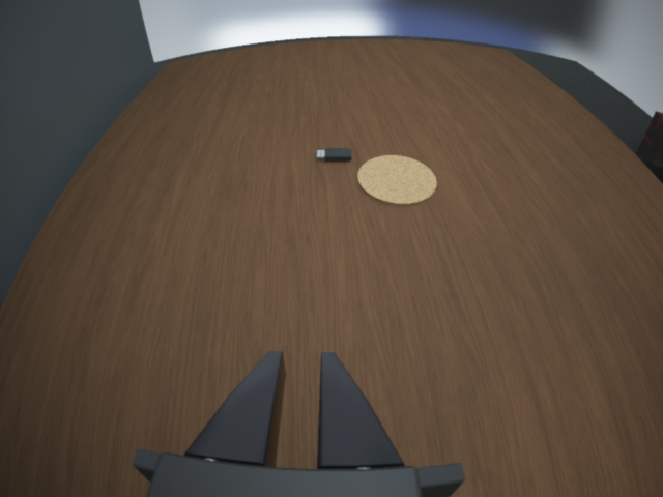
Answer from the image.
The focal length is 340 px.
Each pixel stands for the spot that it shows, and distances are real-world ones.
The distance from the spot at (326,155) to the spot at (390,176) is 7.6 centimeters.
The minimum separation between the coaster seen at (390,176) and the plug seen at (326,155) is 1.7 centimeters.
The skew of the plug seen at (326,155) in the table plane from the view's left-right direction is 2 degrees.
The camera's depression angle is 49 degrees.
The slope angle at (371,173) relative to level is 0 degrees.
